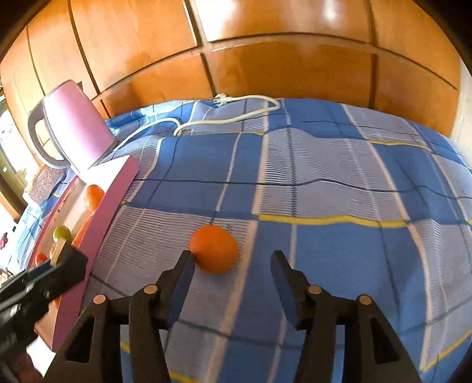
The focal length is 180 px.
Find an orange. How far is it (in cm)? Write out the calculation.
Pixel: (214, 247)
Opposite edges: (191, 236), (234, 261)
Span in the image = sqrt((234 - 191)^2 + (261 - 236)^2) = 50 px
Physical span ≈ 3.6 cm
Distance = focal length * physical span / span in the image = 180 * 3.6 / 50 = 13.0 cm
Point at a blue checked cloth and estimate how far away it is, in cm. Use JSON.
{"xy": [362, 196], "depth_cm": 15.9}
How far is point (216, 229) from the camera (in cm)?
13.1
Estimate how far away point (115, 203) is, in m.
0.211
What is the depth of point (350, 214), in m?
0.149
